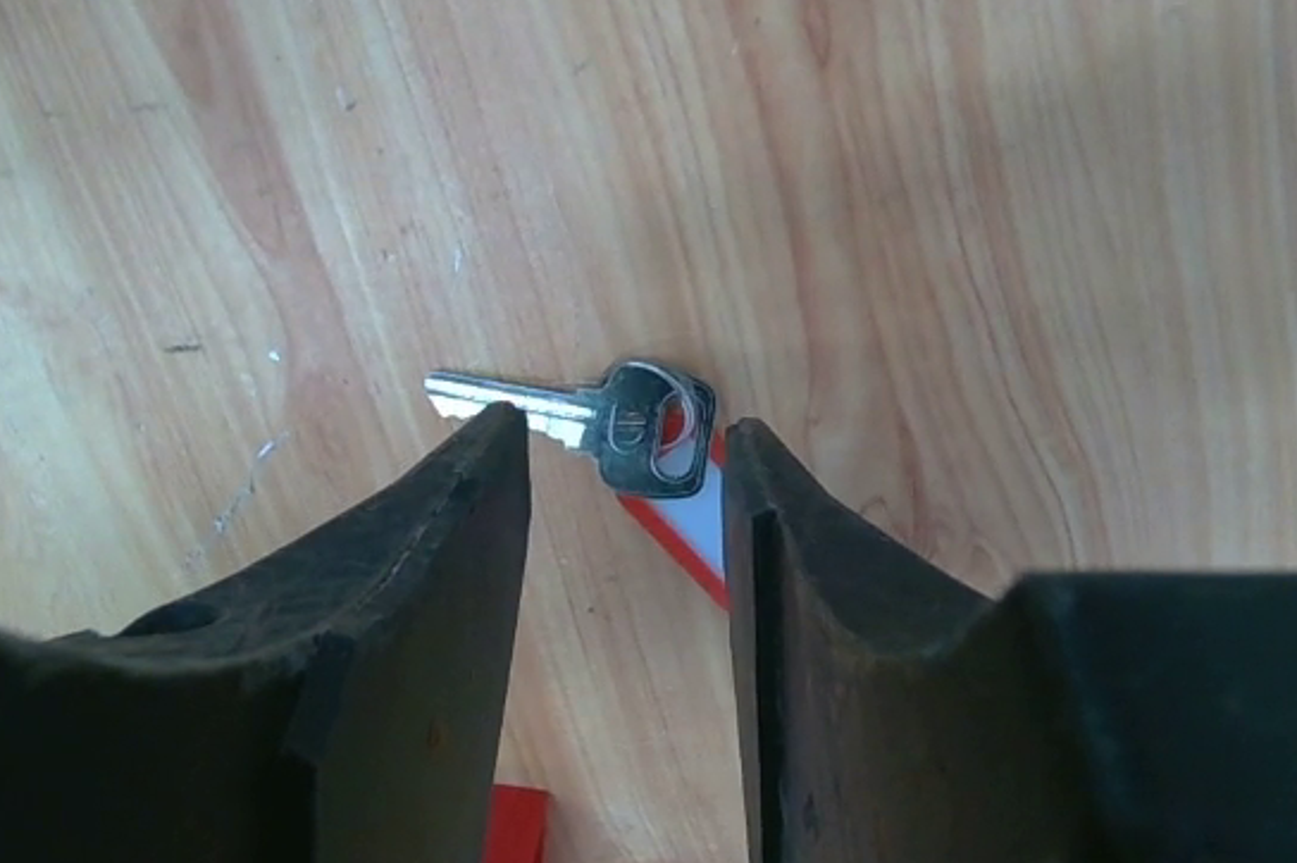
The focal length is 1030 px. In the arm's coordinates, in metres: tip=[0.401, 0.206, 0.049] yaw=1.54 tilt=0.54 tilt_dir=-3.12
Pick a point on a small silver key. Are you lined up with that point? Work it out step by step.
Small silver key: pixel (606, 420)
Spot straight below the gripper: (635, 354)
Offset right in the picture ≈ -0.005 m
Offset up in the picture ≈ -0.011 m
Picture right, in the arm's axes = (cos(yaw), sin(yaw)) = (cos(1.54), sin(1.54)) = (0.031, 1.000)
Picture up, in the arm's axes = (-sin(yaw), cos(yaw)) = (-1.000, 0.031)
Move = offset right × picture right + offset up × picture up = -0.005 × (0.031, 1.000) + (-0.011) × (-1.000, 0.031) = (0.011, -0.005) m
Target = tip + move = (0.401, 0.206) + (0.011, -0.005) = (0.412, 0.201) m
Distance to move = √(0.011² + (-0.005)²) = 0.012 m
Lined up (within 0.02 m)? 0.012 < 0.02, so yes
